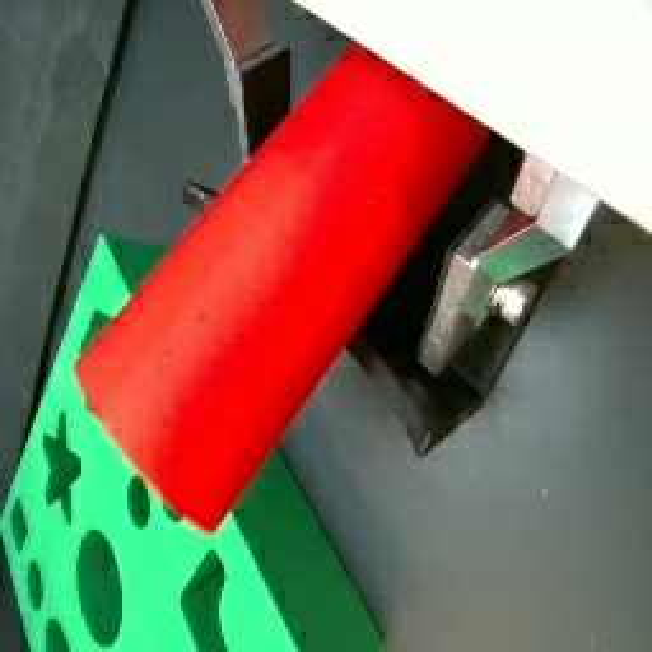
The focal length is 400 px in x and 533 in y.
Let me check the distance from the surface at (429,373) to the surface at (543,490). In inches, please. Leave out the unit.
2.4
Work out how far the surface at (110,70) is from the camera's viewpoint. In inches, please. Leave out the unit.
12.8
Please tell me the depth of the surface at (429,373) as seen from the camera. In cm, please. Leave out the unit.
14.6
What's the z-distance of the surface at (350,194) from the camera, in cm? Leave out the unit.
10.2
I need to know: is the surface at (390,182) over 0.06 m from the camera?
yes
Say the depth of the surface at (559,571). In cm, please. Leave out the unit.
15.3
